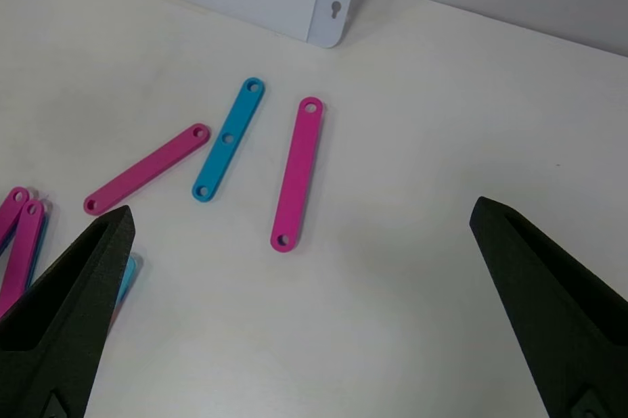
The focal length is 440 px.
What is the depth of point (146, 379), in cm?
35.2
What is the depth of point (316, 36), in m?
0.39
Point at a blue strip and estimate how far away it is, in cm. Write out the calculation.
Pixel: (228, 138)
Endpoints: (199, 199), (258, 78)
Size in the image = √((258 - 199)² + (199 - 78)²) = 135 px
Actual size ≈ 11.9 cm
Depth = focal length · actual size / size in the image = 440 · 11.9 / 135 = 38.8 cm
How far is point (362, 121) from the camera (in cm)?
37.1
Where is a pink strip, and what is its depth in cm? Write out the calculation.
Pixel: (192, 138)
Endpoints: (85, 211), (208, 127)
Size in the image = √((208 - 85)² + (211 - 127)²) = 149 px
Actual size ≈ 13.2 cm
Depth = focal length · actual size / size in the image = 440 · 13.2 / 149 = 39.0 cm
